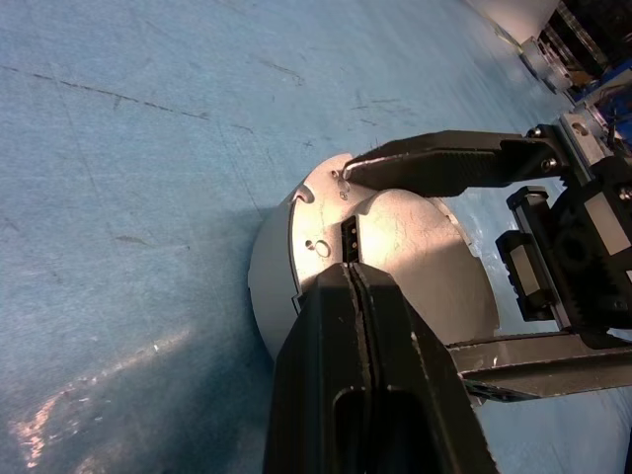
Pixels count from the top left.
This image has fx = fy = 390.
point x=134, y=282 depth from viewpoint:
106 mm.
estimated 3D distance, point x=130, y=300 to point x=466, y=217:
244 mm.
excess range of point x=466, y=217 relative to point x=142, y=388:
188 mm.
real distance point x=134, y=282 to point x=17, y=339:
29 mm.
